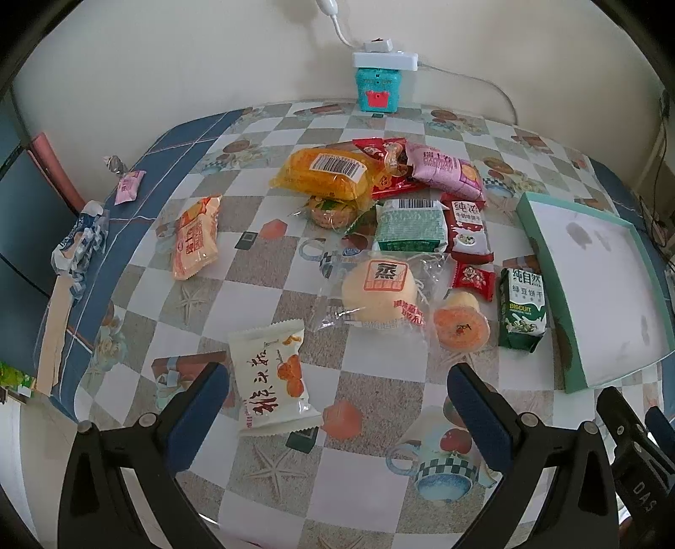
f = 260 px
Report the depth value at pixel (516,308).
approximately 17.5 centimeters
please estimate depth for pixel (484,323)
approximately 15.9 centimeters
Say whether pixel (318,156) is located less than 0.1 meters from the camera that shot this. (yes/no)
no
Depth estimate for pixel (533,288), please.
approximately 18.0 centimeters
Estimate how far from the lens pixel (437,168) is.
approximately 23.7 centimeters
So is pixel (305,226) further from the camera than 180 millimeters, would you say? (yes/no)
yes
